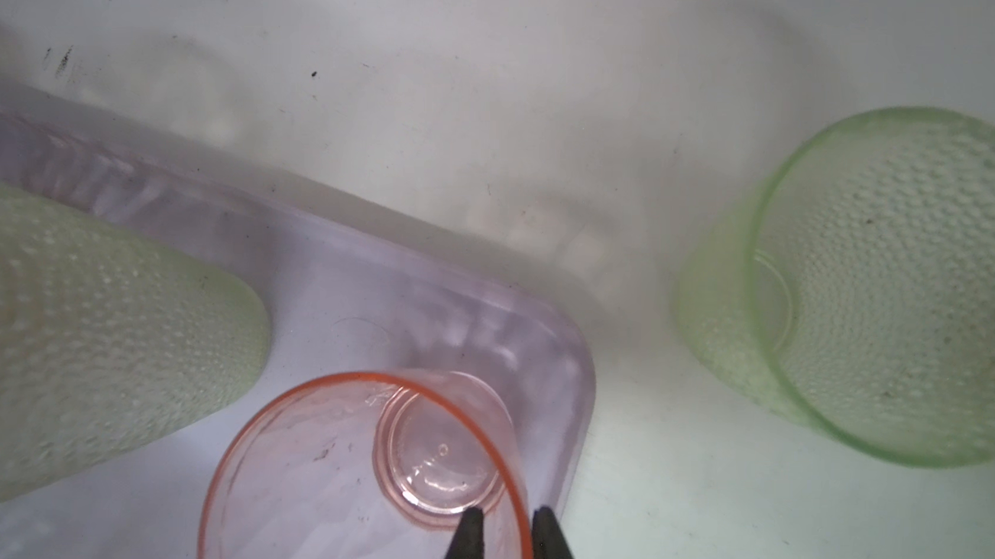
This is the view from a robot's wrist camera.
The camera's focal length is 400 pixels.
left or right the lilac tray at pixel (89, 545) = left
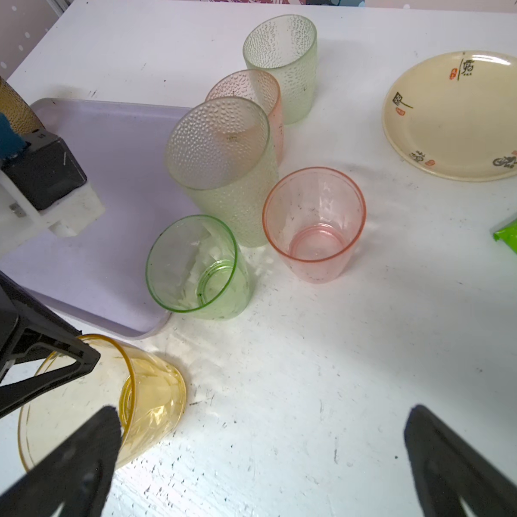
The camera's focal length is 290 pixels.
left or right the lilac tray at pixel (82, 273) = left
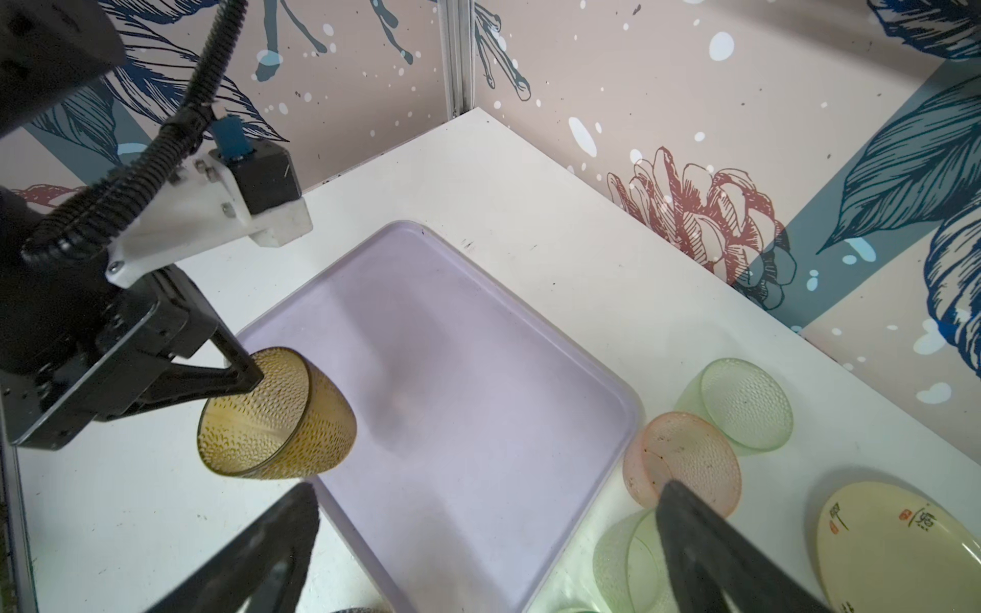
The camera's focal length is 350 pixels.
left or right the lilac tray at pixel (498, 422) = right
